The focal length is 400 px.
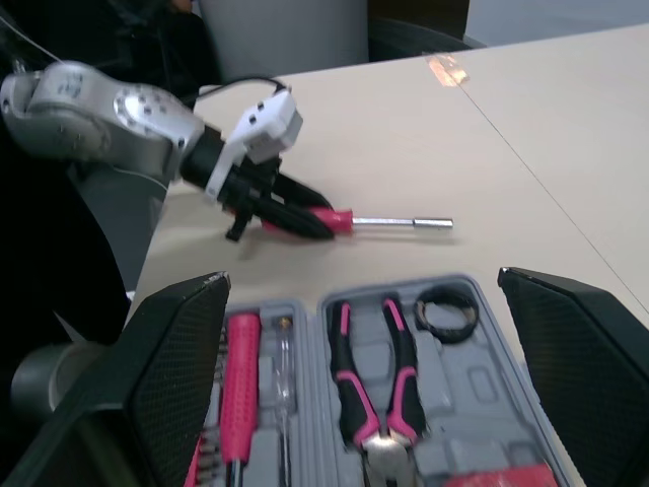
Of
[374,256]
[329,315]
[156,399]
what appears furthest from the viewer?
[374,256]

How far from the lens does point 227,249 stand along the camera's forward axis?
36.6 cm

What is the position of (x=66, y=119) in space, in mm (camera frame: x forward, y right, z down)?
(284, -187, -92)

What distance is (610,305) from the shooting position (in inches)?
2.72

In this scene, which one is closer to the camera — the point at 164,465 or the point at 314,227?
the point at 164,465

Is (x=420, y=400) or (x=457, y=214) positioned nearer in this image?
(x=420, y=400)

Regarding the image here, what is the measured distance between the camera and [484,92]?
1.834ft

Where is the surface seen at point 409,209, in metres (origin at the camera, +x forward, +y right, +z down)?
(0.386, 0.079, -0.036)

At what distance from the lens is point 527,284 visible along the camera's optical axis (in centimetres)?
8.7

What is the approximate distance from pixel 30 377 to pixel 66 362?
0.028 m

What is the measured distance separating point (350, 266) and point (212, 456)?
17.2 cm

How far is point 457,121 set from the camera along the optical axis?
505 mm

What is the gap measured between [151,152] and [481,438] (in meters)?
0.302

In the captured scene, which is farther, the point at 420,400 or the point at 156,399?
the point at 420,400

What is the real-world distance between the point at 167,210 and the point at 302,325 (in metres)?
0.229

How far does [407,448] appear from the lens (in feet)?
0.716

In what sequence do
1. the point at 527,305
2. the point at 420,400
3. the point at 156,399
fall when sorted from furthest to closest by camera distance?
1. the point at 420,400
2. the point at 527,305
3. the point at 156,399

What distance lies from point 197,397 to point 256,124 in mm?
243

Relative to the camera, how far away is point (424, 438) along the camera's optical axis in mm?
225

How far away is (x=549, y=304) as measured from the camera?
79mm

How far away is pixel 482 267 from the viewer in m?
0.325

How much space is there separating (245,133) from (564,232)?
282 millimetres

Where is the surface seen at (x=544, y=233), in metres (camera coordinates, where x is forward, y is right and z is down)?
(0.349, 0.191, -0.012)
